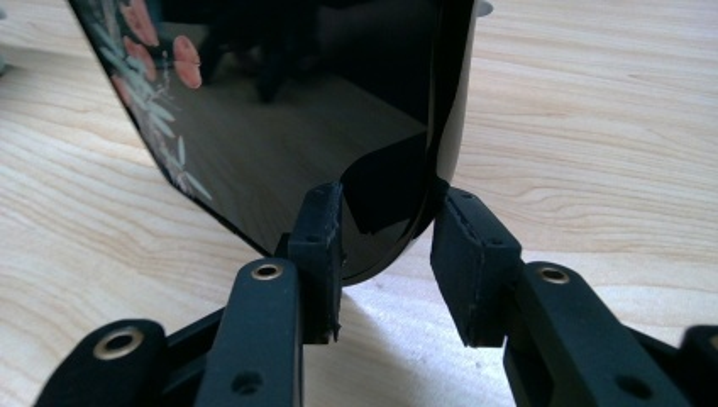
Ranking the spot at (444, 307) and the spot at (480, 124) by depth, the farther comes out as the spot at (480, 124).
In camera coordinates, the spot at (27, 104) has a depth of twenty-six centimetres.
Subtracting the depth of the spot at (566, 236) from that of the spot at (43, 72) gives twelve centimetres.
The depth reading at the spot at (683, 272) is fifteen centimetres.
